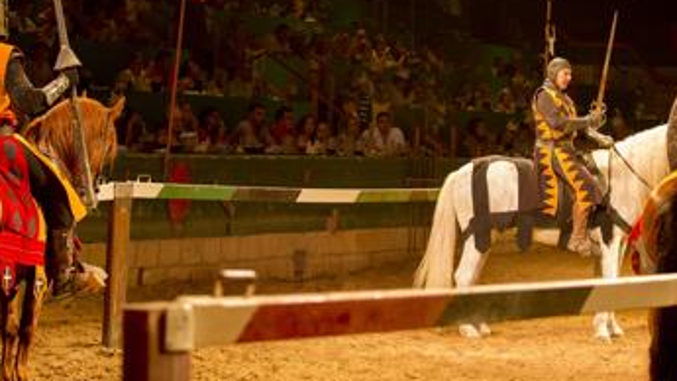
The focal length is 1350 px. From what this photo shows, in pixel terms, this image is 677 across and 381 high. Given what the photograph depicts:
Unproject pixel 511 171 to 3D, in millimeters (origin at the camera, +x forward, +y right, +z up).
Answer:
(10431, 1337, 143)

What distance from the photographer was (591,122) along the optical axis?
32.9 feet

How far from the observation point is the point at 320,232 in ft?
45.3

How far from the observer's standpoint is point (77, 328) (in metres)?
9.60

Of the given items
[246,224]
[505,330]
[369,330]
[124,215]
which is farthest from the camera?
[246,224]

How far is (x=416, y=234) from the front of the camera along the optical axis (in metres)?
15.3

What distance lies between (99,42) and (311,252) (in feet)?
11.4

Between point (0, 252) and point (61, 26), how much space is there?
1284 millimetres

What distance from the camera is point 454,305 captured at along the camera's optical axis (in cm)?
325

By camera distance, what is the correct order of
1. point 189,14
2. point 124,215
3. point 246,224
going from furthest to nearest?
point 189,14, point 246,224, point 124,215

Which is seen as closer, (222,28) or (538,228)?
(538,228)

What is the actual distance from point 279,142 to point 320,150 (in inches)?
18.5

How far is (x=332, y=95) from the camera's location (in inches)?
668

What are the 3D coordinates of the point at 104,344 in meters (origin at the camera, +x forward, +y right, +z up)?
(8.49, -1.43, -0.95)

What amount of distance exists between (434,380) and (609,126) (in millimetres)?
14878

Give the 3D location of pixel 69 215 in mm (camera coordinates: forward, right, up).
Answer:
(6905, -1347, -121)

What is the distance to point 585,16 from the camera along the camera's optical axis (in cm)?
2649

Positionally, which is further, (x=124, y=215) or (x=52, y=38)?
(x=52, y=38)

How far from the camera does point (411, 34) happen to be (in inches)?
817

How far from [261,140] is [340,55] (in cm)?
363

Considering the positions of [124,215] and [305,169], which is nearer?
[124,215]

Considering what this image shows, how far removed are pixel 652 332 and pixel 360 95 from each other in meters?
12.2

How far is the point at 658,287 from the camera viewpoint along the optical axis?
3.98 meters
